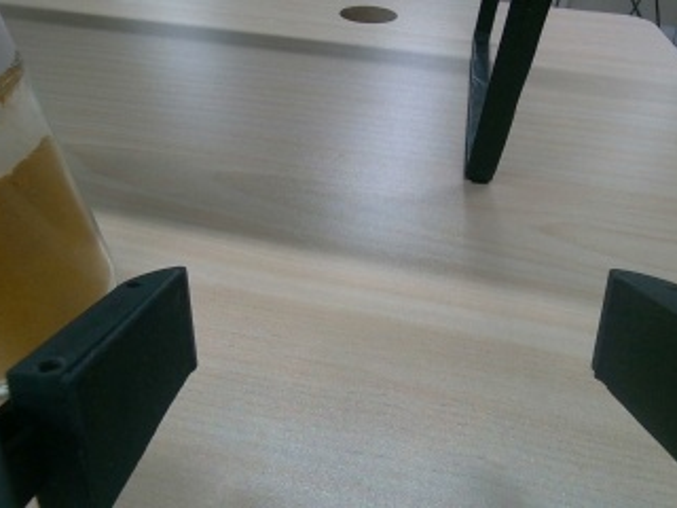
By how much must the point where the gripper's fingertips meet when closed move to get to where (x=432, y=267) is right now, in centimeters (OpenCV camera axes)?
(0.4, -0.4, -3.4)

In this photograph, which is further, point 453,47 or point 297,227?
point 453,47

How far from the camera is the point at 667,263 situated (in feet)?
0.262

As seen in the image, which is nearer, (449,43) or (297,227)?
(297,227)

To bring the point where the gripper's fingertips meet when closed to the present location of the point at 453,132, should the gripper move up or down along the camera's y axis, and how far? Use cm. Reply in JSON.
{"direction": "up", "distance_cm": 3.7}

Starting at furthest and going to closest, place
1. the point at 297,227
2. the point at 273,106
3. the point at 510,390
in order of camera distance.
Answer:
the point at 273,106 → the point at 297,227 → the point at 510,390

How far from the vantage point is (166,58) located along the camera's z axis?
14.3 centimetres

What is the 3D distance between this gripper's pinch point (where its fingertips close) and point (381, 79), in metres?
0.062

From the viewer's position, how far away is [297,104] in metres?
0.121

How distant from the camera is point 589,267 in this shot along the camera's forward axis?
79mm

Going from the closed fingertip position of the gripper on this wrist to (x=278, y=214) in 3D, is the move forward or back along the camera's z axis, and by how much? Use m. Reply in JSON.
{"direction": "back", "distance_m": 0.024}

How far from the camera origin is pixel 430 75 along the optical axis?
0.138 metres

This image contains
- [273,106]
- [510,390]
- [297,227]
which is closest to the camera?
[510,390]

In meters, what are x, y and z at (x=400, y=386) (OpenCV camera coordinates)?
(0.008, 0.018, 0.061)

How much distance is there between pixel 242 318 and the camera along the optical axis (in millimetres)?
69

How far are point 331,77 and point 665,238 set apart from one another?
9.5cm

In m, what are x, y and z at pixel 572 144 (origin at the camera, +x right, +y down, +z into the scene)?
(0.057, -0.026, 0.110)

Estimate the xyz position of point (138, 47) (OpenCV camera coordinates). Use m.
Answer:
(-0.064, -0.066, 0.149)

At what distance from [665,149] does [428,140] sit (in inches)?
2.30

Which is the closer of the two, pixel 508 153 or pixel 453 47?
pixel 508 153

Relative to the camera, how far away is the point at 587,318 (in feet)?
0.231

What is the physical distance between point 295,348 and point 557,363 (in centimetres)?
3.7

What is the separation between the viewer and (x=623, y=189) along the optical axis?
0.097 meters

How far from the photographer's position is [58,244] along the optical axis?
53 mm

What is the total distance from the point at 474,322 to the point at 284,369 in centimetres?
2.9

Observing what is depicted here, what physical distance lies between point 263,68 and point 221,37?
32 mm

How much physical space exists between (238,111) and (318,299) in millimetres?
67
